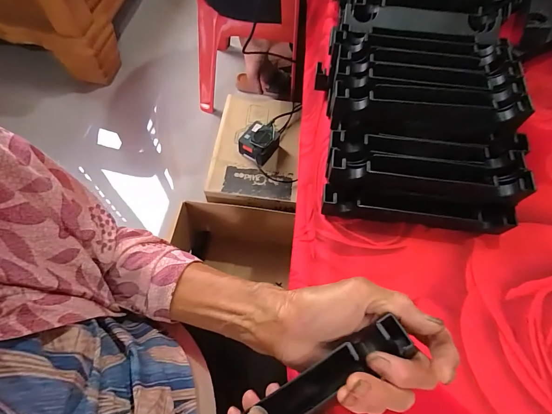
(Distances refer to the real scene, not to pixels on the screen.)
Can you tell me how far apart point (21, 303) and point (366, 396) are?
214 millimetres

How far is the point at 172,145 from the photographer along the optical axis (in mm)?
1767

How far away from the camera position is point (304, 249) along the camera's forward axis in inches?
17.37

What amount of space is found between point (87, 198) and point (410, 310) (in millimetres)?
287

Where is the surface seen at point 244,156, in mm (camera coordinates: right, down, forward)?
(-77, -125, 789)

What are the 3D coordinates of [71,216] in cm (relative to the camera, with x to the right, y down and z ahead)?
(-16.3, 0.8, 25.8)

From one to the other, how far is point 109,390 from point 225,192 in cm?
53.8

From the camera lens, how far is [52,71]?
131.1 centimetres

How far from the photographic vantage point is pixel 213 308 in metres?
0.27

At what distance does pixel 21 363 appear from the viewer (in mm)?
178

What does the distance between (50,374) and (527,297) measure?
15.90 inches

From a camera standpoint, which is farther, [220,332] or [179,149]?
[179,149]

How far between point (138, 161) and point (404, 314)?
5.809 ft

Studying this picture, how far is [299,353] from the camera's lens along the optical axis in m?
0.24

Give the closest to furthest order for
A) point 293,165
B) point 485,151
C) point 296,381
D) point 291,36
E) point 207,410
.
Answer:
point 296,381 → point 207,410 → point 485,151 → point 293,165 → point 291,36

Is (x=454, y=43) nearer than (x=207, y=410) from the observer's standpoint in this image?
No

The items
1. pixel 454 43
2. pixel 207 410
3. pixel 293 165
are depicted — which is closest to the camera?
pixel 207 410

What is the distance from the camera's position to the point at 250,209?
73.8cm

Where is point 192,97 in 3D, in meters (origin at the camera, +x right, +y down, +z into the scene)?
(-0.409, -0.537, 1.589)

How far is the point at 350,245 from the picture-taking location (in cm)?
34.9

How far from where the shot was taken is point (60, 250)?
0.24 m

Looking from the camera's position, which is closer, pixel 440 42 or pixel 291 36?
pixel 440 42

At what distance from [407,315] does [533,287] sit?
202mm
